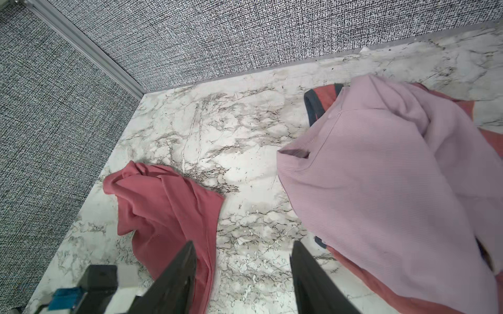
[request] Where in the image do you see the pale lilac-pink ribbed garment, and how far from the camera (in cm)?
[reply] (381, 177), 20.0 centimeters
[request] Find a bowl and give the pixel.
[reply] This image doesn't seem to have a bowl in it.
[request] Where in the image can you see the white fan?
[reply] I don't see any white fan in this image.
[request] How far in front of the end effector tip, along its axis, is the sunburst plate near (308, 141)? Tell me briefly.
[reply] I don't see the sunburst plate anywhere in the frame.
